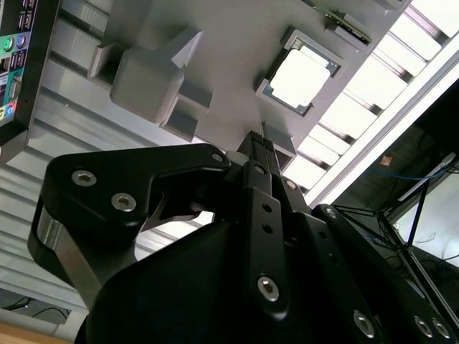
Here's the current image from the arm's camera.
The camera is 275 millimetres above the tabletop.
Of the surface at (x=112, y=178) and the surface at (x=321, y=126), the surface at (x=321, y=126) is lower.
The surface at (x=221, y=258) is 225 millimetres above the tabletop.
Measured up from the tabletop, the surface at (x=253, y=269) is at 232 millimetres.
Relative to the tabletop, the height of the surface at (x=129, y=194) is 212 millimetres.
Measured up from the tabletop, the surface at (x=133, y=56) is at 139 millimetres.
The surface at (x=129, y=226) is 223 millimetres above the tabletop.
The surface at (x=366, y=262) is 211 millimetres above the tabletop.
